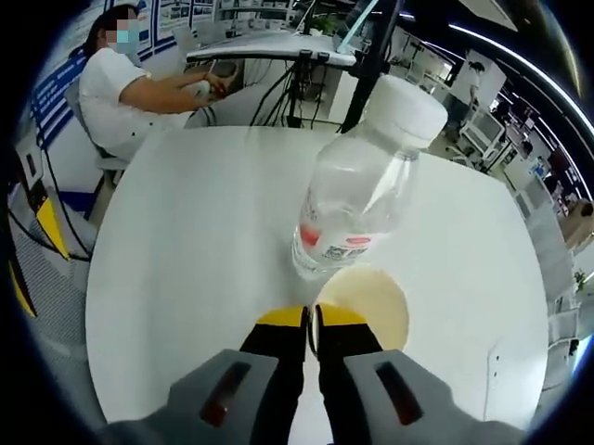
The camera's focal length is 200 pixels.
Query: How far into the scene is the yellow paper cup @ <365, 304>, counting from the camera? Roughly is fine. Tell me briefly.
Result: 114 millimetres, roughly.
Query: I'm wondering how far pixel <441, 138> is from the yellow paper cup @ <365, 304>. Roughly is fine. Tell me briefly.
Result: Best guess: 3381 millimetres.
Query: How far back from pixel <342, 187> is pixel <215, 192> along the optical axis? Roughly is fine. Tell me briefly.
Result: by 134 millimetres
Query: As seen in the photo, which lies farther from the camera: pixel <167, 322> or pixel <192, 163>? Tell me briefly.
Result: The more distant is pixel <192, 163>.
